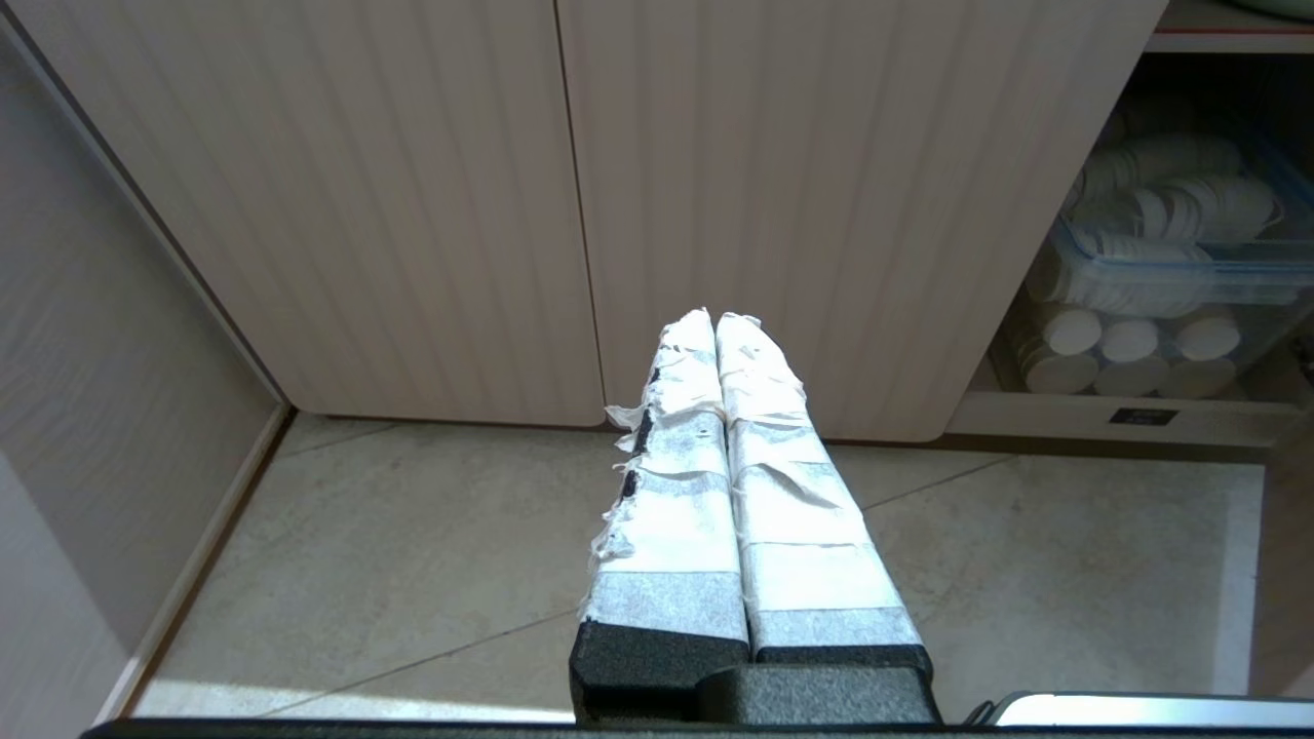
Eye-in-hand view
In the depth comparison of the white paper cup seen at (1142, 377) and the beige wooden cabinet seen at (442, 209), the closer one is the beige wooden cabinet.
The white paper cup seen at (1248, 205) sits 78.5 cm from the camera.
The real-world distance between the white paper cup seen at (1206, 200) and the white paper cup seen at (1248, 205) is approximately 6.5 cm.
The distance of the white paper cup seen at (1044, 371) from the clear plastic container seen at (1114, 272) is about 17.1 cm.
